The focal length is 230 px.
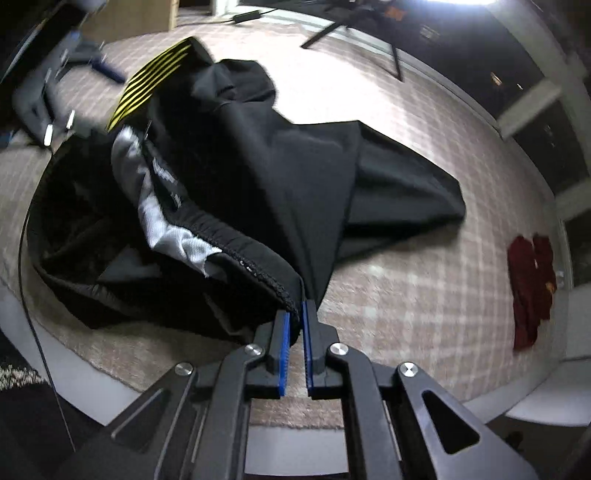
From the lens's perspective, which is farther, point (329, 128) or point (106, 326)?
point (329, 128)

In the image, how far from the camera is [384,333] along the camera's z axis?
0.19 meters

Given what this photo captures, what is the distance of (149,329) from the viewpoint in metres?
0.15

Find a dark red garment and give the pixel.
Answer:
(532, 284)

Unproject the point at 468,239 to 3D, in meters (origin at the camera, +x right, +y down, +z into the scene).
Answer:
(0.246, -0.011, 0.248)

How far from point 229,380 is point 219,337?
0.11 metres

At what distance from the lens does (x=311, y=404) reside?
0.515ft

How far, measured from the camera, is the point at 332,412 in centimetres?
15.8

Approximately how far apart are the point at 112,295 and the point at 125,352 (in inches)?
1.96

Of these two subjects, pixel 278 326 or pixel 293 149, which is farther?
pixel 293 149

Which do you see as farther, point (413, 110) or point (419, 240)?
point (413, 110)

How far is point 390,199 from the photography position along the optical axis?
0.21 m

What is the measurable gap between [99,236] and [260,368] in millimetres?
186

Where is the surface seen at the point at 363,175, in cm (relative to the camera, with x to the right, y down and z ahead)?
(7.1, -7.2, 21.3)

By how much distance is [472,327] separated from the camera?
211 millimetres

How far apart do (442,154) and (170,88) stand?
1.324ft

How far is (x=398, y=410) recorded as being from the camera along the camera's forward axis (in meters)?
0.05

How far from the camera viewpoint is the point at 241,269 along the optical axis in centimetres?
11.8
